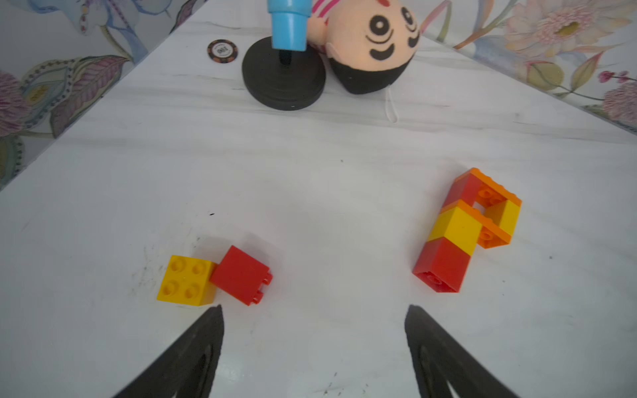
Which has less clearance from the photo's bottom edge, the plush doll or the red lego brick @ (240, 275)?
(1) the red lego brick
(2) the plush doll
1
Reading the image from its top edge downward, does the plush doll come after the red lego brick @ (240, 275)?
(1) no
(2) yes
1
Which of the plush doll or the yellow brick @ (186, 286) would a right-to-left scan of the image pass over second?
(1) the yellow brick
(2) the plush doll
1
If a detector's box for the red lego brick @ (240, 275) landed squarely on the plush doll, is the box displaced to the left or right of where it belongs?
(1) left
(2) right
2
Were the yellow brick @ (186, 286) dragged directly away from the gripper, would it drift right or left in this view?
(1) right
(2) left
2
Reading the camera's view from left to right, is the gripper reached before the red lego brick @ (240, 275)?
(1) yes
(2) no
2
